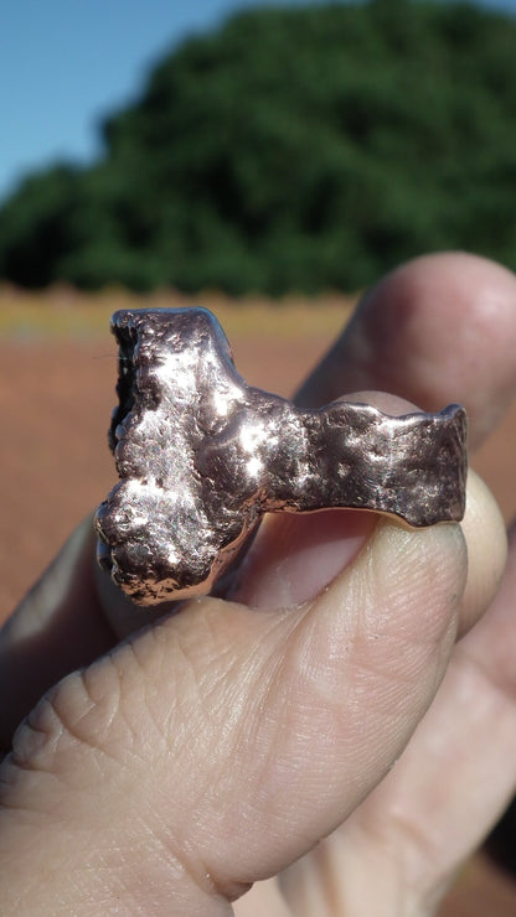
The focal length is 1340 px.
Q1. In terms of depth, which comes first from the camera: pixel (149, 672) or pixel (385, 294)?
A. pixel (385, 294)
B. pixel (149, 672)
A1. B.

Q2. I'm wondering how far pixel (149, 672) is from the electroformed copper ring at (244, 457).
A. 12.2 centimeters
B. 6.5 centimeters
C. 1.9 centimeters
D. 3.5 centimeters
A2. C.

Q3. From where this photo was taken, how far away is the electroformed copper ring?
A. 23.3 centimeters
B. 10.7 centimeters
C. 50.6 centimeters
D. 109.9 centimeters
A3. B.

